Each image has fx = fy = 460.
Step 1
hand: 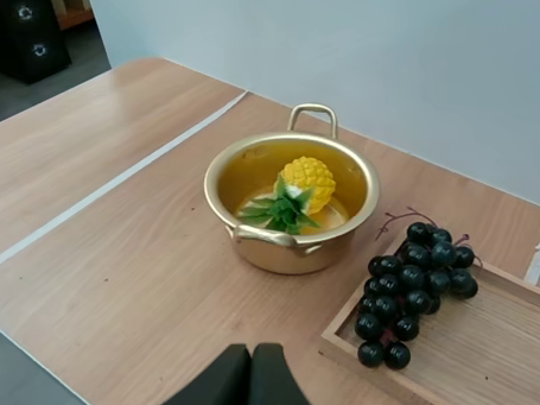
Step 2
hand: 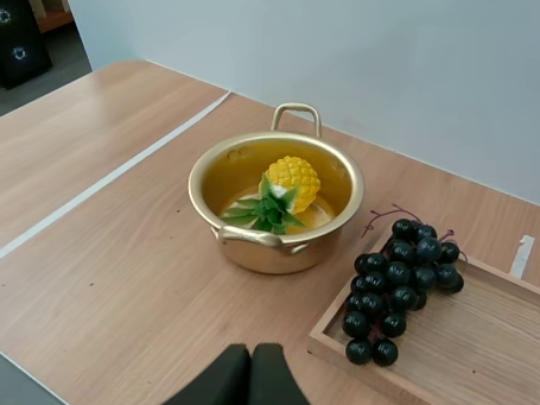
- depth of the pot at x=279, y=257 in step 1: 0.413 m
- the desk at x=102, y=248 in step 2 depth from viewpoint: 0.475 m
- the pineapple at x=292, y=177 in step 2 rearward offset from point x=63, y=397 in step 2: 0.111 m
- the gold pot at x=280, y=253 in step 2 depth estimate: 0.393 m
